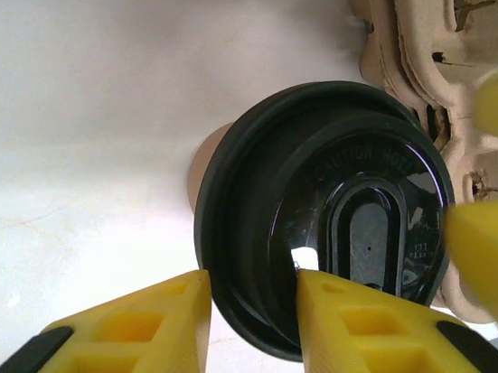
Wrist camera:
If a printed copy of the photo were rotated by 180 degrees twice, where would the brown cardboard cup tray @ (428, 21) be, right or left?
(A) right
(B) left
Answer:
(A) right
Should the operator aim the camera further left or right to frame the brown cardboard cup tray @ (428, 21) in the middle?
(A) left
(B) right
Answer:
(B) right
